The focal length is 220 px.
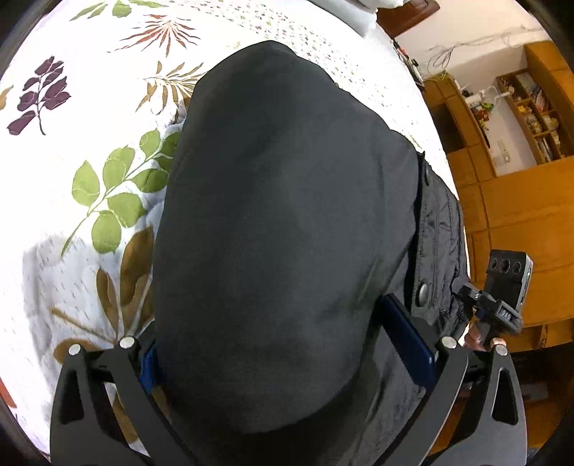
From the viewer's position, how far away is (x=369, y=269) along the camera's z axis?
9.5cm

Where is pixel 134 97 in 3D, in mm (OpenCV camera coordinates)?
(-114, -102, 108)

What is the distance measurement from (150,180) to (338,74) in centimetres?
36.1

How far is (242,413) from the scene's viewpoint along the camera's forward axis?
0.183 ft

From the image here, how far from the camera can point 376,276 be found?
101 mm

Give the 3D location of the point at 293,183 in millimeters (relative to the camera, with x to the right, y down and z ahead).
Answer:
(2, -19, 78)

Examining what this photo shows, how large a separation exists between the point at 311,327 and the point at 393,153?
0.359 feet

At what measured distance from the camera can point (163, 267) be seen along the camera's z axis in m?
0.073

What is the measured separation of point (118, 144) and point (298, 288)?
13.8cm

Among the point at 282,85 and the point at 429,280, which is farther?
the point at 429,280

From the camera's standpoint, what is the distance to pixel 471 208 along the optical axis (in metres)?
1.233

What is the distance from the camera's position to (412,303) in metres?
0.124

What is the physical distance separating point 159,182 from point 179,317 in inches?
3.56

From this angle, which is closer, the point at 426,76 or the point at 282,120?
the point at 282,120

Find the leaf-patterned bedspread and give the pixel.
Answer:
(89,172)

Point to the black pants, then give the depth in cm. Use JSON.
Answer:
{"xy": [272, 214], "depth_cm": 7.4}

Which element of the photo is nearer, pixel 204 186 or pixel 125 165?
pixel 204 186

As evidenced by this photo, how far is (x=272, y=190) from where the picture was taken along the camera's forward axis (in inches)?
2.95

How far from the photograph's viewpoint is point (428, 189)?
13.8cm
